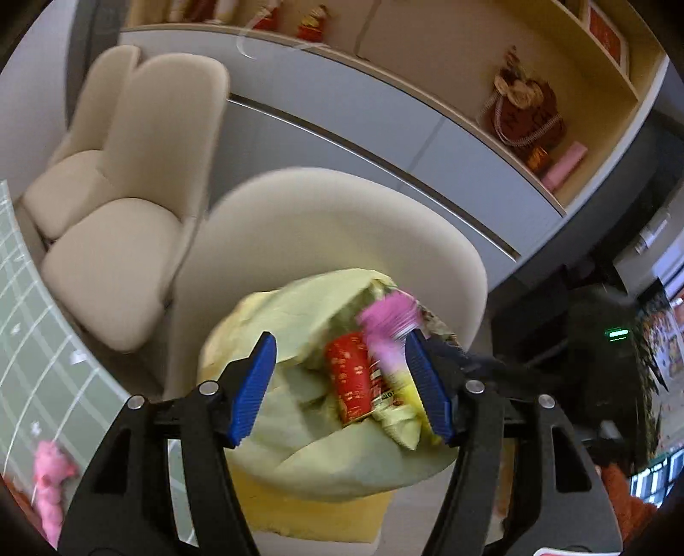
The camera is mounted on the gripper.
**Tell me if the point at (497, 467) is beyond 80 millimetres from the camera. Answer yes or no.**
No.

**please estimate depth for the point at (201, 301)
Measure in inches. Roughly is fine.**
About 9 inches.

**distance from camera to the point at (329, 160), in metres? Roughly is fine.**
About 0.64 metres.

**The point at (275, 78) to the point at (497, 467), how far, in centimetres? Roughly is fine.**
About 74 centimetres.

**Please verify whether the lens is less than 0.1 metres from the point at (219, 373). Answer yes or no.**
No.

